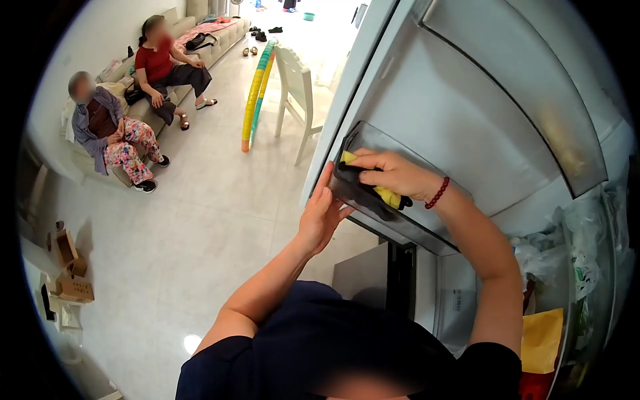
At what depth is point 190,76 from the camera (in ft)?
4.51

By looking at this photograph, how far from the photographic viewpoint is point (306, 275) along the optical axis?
4.268ft

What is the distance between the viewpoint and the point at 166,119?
1319 mm

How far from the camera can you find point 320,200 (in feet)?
1.12

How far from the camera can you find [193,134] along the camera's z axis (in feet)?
5.17

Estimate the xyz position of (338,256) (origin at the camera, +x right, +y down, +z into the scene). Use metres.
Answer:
(0.071, 0.427, 1.533)

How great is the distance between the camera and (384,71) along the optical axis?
22.8cm

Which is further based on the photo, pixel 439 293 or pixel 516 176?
pixel 439 293

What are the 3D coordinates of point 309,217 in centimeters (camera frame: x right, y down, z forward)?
(-3.3, 2.7, 34.0)

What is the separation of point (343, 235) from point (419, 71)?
1344mm

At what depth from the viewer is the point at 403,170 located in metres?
0.28

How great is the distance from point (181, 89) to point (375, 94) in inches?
90.62

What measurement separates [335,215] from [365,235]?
1166mm

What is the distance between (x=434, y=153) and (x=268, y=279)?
382 mm

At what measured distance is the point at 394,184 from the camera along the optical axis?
28.4 cm

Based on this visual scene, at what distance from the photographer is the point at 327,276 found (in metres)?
1.37

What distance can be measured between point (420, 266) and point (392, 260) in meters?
0.11

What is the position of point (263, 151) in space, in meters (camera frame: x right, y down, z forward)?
(-0.642, -0.478, 1.893)

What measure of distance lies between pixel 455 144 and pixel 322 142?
24.4 centimetres
